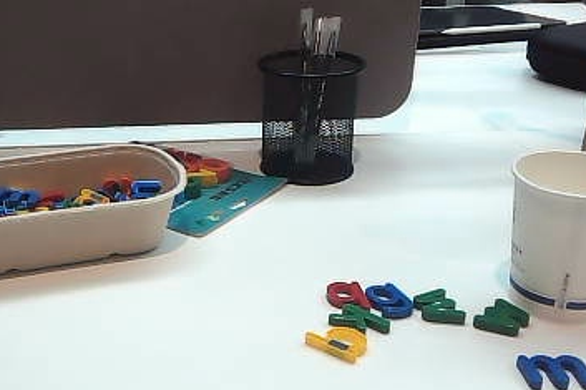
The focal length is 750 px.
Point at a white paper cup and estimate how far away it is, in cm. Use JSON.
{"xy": [576, 201], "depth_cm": 40.5}
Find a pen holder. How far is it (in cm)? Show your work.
Location: (307, 97)
Opposite edges: (311, 57), (311, 183)
Size in pixels = 183 - 57 = 126 px
True size ≈ 11.4 cm
Distance from the camera = focal length * true size / size in pixels = 750 * 11.4 / 126 = 67.9 cm
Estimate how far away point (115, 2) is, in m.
0.68
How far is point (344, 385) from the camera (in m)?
0.39
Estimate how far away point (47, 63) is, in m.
0.70
